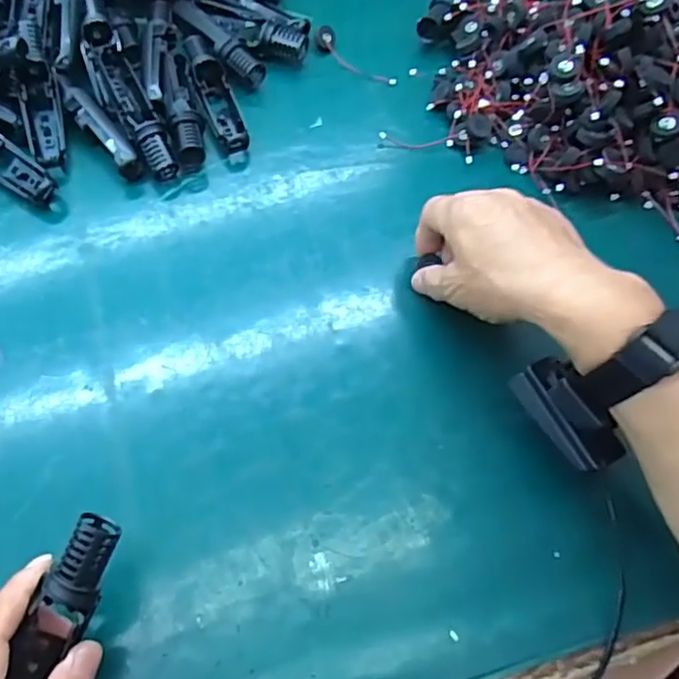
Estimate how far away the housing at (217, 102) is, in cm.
52.5
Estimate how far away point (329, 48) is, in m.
0.550
